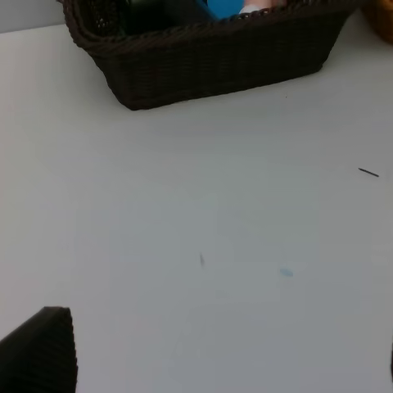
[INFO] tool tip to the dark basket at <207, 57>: 40.6 centimeters
